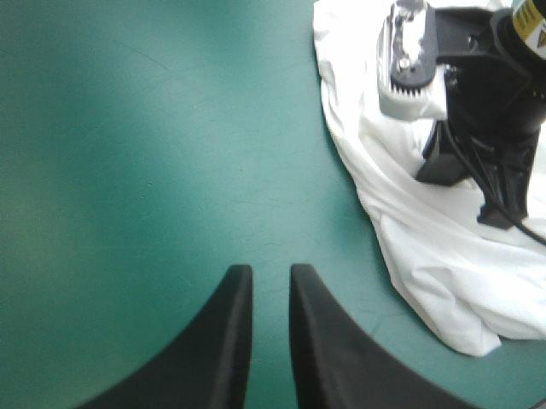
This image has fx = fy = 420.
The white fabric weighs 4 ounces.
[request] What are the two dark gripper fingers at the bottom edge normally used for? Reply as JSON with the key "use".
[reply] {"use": "grasping and holding objects"}
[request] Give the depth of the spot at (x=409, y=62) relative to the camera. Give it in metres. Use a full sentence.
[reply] Judging by eye, the spot at (x=409, y=62) is 0.238 m from the camera.
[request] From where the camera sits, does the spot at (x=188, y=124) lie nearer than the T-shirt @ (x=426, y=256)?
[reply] No.
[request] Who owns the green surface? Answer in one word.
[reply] Unknown
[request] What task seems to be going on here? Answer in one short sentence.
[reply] A robot seems to be handling or folding a white cloth.
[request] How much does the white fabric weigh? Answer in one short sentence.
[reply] The white fabric weighs 4 ounces.
